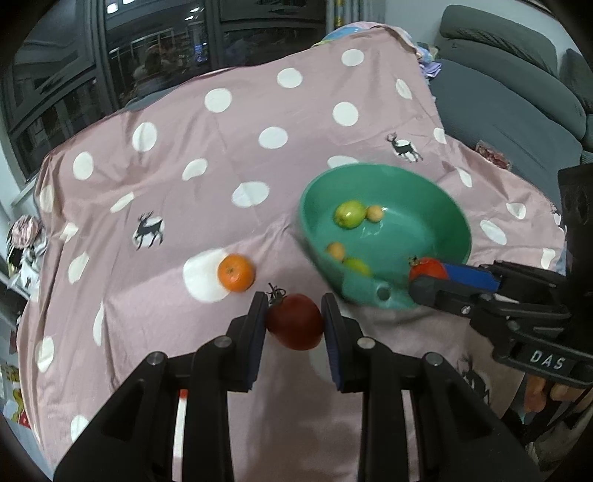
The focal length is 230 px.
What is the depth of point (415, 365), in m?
0.07
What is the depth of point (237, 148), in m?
0.49
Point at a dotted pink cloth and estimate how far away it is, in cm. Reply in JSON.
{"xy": [155, 207], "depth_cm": 39.2}
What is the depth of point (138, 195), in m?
0.43
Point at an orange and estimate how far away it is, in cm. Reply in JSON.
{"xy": [237, 272], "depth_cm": 24.7}
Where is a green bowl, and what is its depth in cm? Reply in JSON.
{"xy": [386, 296], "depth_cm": 17.5}
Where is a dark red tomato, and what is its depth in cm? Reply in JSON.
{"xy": [295, 322], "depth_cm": 10.2}
